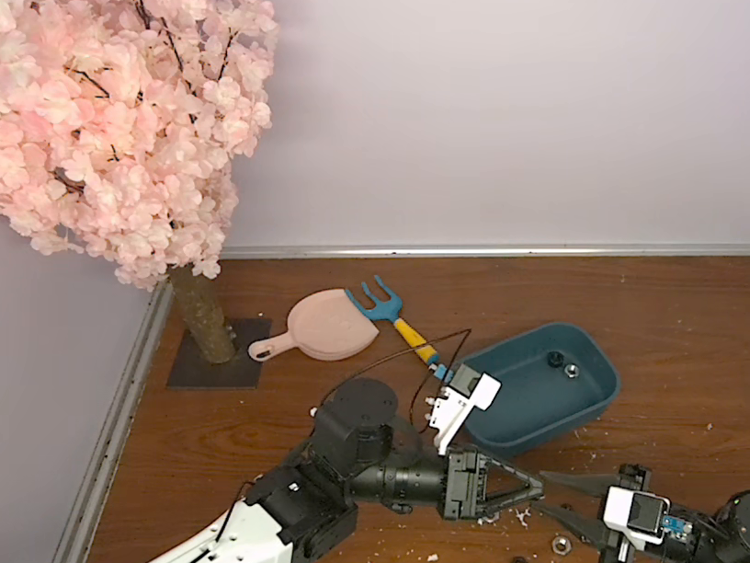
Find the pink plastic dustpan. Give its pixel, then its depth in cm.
(323, 325), 113.5 cm
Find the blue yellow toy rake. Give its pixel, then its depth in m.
(381, 304), 1.148 m
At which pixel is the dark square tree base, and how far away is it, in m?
(243, 370), 1.073 m
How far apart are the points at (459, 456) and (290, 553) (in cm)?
16.7
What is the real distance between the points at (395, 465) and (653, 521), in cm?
23.3
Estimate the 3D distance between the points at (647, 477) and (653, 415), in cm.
40.1
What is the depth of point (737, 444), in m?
0.980
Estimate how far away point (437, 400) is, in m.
0.657
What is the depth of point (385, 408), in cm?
58.4
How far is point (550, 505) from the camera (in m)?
0.643
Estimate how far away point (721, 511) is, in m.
0.602
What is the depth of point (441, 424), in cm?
65.6
